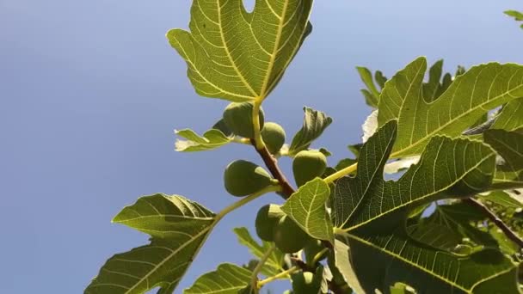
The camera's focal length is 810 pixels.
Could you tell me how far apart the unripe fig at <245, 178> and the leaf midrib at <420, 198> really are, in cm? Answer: Approximately 18.8 cm.
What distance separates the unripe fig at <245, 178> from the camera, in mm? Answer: Roughly 758 mm from the viewpoint.
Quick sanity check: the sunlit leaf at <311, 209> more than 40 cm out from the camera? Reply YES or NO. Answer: YES
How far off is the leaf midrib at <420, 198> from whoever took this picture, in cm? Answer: 63.2 cm.
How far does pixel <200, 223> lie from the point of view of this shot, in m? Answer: The camera is 0.783 m from pixel <200, 223>.
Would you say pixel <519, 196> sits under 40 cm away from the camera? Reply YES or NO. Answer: NO
